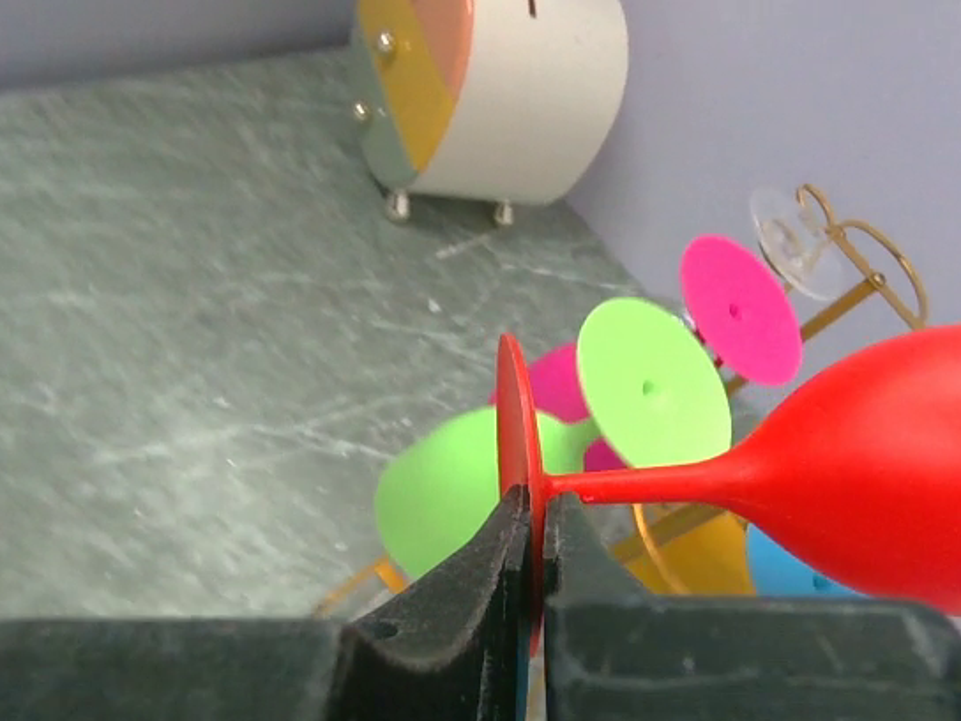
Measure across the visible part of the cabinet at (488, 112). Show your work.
True size: about 25.2 cm
Edges: (355, 112), (617, 112)
Apparent size = 617 - 355 = 262 px
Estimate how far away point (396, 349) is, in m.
0.63
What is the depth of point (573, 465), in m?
0.30
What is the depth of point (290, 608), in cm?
47.9
